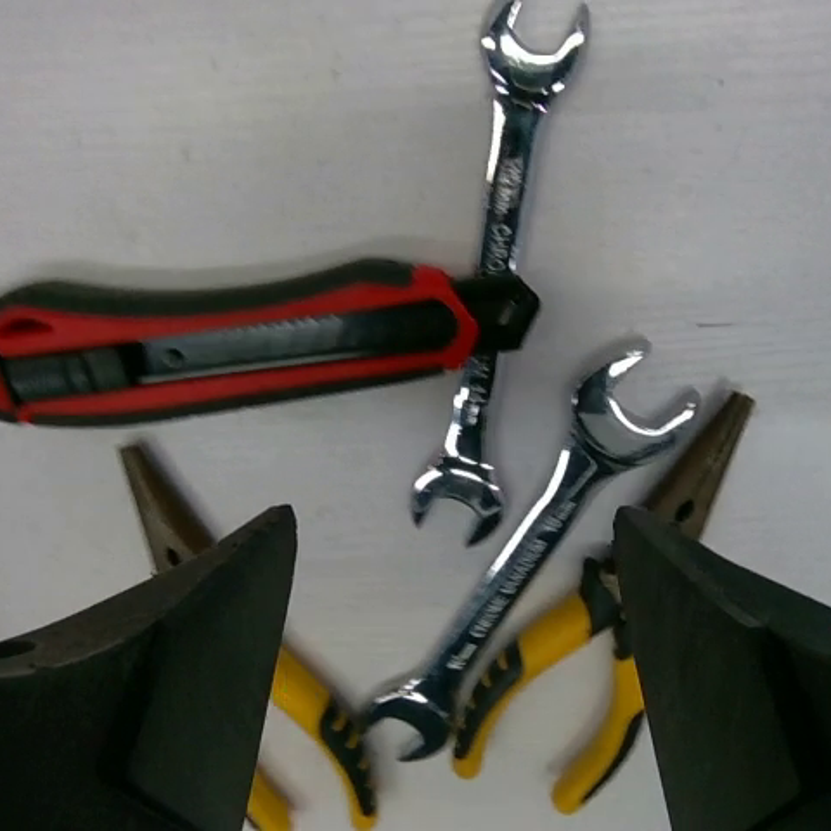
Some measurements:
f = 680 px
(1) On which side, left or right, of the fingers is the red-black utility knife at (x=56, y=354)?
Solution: The answer is left.
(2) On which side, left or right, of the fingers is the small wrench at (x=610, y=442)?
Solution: The answer is right.
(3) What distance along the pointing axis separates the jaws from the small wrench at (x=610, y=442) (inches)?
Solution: Still 1.7 in.
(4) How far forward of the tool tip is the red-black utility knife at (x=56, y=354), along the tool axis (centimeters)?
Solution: 5.0 cm along the approach axis.
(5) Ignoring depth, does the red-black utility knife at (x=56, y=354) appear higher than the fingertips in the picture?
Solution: Yes.
